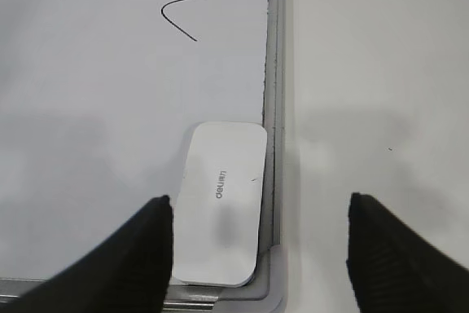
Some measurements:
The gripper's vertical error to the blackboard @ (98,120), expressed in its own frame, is 7 centimeters down.
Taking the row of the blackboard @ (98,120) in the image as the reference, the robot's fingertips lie below it.
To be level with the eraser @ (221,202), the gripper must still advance 15 centimeters.
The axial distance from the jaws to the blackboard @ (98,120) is 25 centimeters.
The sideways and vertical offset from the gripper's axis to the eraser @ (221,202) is 2 centimeters to the left and 9 centimeters down.
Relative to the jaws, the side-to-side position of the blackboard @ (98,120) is 15 centimeters to the left.
